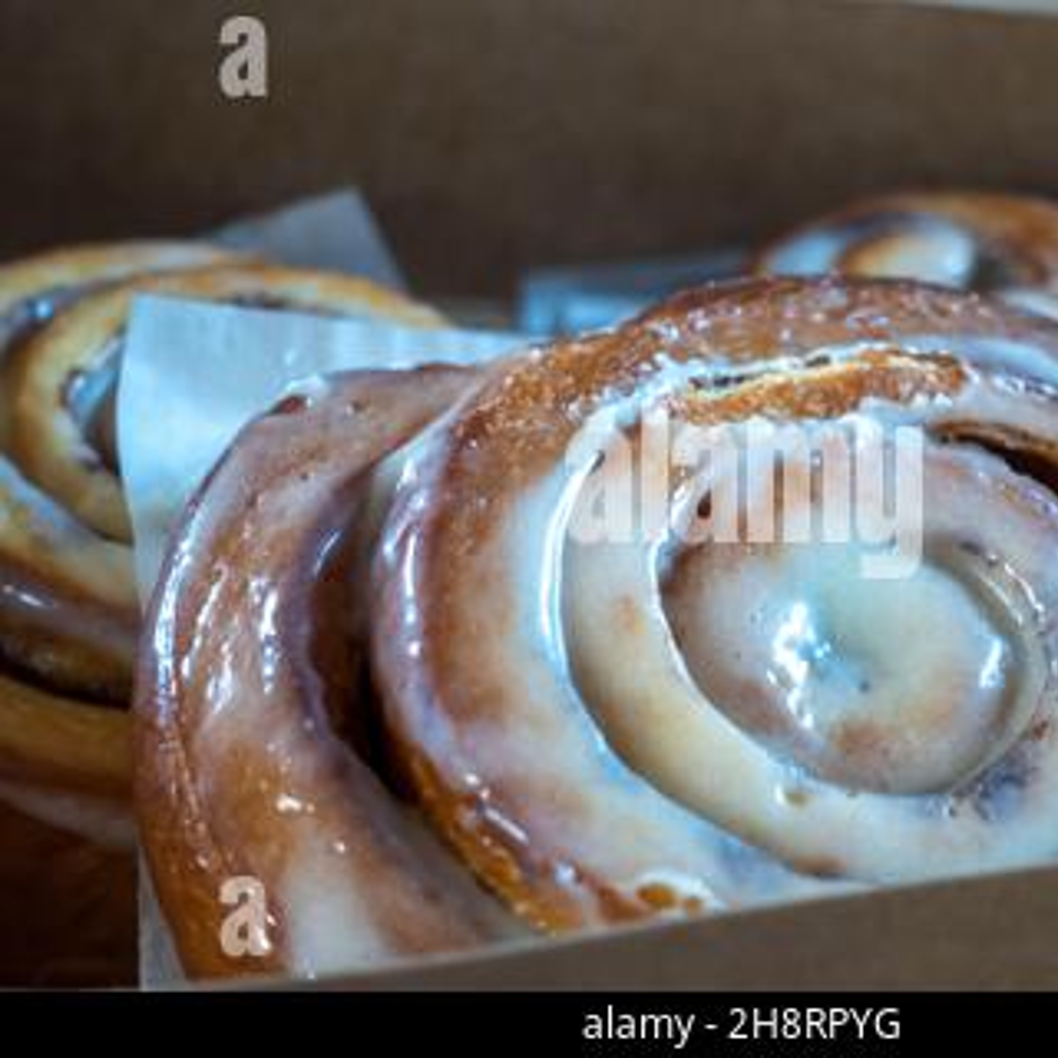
Estimate how far from the lens the glazed cinnamon roll at [732, 626] is. (Unit: cm) Number only.
30.2

Which object lies further away from the lens, pixel [67, 193] or the white parchment paper at [233, 388]?
pixel [67, 193]

Need depth of pixel [811, 507] from the camera. (Unit: cm) Number only.
30.9

Pixel [457, 828] — depth? (Unit: cm) Number only.
28.8

I'd like the distance from the camera to pixel [236, 573]. (Unit: cm) Number only.
30.5

What's the distance between the glazed cinnamon roll at [732, 626] and the white parchment paper at [233, 388]? (Unit: cm) Number only.
7.2

